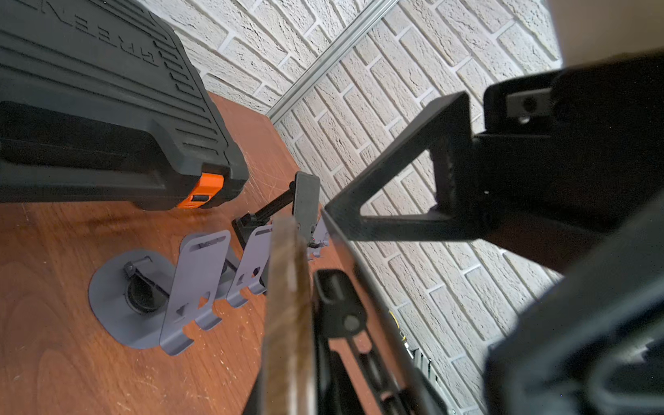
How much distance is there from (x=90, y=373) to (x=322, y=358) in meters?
0.206

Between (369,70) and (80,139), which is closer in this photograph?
(80,139)

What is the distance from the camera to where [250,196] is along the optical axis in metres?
0.466

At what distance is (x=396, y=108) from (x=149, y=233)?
24.36 inches

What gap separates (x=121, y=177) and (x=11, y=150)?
0.067 m

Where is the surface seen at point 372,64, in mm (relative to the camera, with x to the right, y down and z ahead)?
(102, -347, 721)

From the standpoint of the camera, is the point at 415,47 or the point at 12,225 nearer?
the point at 12,225

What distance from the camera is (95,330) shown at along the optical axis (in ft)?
0.614

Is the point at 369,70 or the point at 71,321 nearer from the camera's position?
the point at 71,321

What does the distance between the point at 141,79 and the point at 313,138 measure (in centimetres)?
54.3

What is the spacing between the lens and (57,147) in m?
0.185

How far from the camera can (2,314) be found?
5.95 inches

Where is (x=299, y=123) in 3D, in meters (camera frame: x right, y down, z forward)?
(-0.100, -0.230, 0.795)

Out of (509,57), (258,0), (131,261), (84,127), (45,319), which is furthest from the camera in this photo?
(509,57)

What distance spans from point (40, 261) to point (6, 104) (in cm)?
10.3

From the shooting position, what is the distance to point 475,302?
0.672m

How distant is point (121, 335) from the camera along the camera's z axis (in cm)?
20.0

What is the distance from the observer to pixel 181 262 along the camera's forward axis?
0.186 metres

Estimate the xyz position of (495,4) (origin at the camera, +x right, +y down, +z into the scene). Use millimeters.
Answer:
(349, -411, 629)

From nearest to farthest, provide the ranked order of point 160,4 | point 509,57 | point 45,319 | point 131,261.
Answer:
point 45,319
point 131,261
point 160,4
point 509,57

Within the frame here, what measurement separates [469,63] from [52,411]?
2.654ft

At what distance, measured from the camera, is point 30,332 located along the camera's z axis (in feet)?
0.516

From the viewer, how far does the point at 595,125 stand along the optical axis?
3.55 inches
